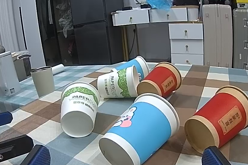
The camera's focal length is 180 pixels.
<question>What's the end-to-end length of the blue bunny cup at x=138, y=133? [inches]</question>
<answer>About 4.2 in</answer>
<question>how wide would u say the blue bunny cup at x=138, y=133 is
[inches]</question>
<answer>About 2.4 in</answer>
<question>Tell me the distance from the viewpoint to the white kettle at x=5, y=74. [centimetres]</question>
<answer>About 80.4 cm</answer>
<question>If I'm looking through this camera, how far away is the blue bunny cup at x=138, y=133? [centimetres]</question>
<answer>About 20.6 cm</answer>
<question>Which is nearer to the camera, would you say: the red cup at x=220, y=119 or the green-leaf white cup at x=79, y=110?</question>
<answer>The red cup</answer>
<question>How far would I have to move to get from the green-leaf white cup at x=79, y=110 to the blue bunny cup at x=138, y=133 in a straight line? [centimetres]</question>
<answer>About 11.3 cm</answer>
